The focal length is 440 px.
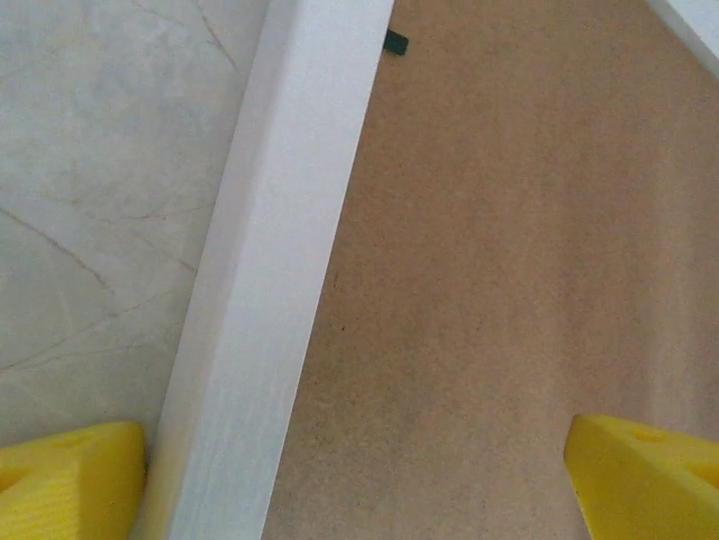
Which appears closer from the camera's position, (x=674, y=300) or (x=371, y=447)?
(x=371, y=447)

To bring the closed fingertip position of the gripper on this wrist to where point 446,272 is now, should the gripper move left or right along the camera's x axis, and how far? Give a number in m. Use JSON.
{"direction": "right", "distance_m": 0.027}

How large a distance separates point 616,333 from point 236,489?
16.3 centimetres

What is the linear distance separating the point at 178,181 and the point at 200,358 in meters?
0.036

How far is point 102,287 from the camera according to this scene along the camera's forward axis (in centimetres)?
8.6

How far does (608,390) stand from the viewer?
18.1 centimetres

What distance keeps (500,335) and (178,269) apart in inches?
4.02

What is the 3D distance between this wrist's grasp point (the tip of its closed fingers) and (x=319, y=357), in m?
0.025

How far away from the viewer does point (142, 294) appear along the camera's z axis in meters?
0.089

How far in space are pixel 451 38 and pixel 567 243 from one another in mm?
82

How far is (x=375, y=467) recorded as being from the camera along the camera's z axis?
0.123 meters

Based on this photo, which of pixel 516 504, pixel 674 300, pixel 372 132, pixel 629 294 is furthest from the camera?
pixel 674 300

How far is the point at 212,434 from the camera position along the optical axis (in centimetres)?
8.3

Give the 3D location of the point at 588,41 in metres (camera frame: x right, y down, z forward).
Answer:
(0.084, -0.082, 0.155)

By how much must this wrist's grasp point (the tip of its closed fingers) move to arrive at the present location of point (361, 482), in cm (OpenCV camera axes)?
(0.1, 2.3, 2.9)

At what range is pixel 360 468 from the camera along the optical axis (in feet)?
0.396

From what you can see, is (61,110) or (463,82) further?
(463,82)

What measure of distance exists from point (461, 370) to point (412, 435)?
0.082 feet

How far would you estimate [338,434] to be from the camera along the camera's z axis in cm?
11.6

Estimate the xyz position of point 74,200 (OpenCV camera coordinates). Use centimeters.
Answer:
(-5.2, -1.3, 8.2)

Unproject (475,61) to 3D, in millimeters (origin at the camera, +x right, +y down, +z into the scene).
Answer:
(36, -62, 129)

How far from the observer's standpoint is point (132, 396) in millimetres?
90

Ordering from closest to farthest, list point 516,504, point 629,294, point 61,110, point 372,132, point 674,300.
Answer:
point 61,110 → point 372,132 → point 516,504 → point 629,294 → point 674,300

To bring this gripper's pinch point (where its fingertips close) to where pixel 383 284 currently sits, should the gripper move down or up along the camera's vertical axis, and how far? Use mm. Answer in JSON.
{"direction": "up", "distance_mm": 32}

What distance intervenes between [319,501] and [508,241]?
0.096 meters

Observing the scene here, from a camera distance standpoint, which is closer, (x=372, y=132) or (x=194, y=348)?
(x=194, y=348)

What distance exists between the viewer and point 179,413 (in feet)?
0.284
